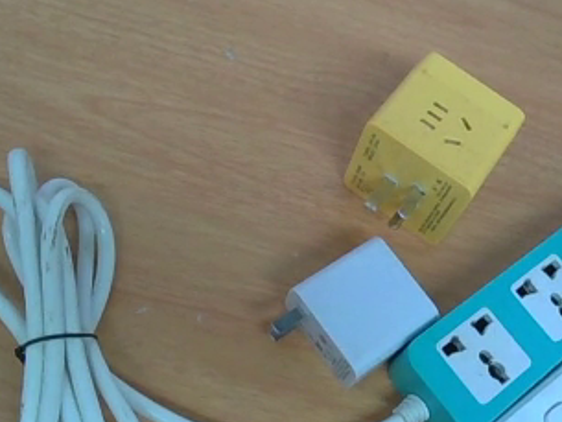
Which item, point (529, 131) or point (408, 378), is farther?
point (529, 131)

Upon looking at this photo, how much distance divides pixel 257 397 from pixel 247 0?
0.231m

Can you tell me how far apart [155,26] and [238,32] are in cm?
4.5

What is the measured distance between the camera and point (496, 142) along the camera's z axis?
330 millimetres

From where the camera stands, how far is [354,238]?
1.196 feet

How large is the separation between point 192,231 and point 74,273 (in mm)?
58

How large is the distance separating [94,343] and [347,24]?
0.240 m

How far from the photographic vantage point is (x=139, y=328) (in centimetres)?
33.0

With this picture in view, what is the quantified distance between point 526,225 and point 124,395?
224mm

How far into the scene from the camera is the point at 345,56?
419 mm

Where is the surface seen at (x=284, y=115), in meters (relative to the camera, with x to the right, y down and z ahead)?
(0.003, -0.051, 0.394)

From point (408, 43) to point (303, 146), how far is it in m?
0.102

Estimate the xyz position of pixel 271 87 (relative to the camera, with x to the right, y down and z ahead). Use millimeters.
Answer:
(-4, -67, 401)

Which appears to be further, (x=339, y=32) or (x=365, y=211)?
(x=339, y=32)

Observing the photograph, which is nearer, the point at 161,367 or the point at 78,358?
the point at 78,358

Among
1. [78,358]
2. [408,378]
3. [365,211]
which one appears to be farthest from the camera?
[365,211]

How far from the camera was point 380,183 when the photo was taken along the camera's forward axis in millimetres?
352

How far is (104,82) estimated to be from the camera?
388 mm

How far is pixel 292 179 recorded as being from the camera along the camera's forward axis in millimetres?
375

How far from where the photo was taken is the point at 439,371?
0.305 m

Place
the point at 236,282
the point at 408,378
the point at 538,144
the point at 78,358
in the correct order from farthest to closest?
the point at 538,144 > the point at 236,282 > the point at 408,378 > the point at 78,358

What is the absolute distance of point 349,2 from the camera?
0.439 m

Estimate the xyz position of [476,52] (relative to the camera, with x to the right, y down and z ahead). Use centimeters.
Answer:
(12.0, -9.7, 43.5)
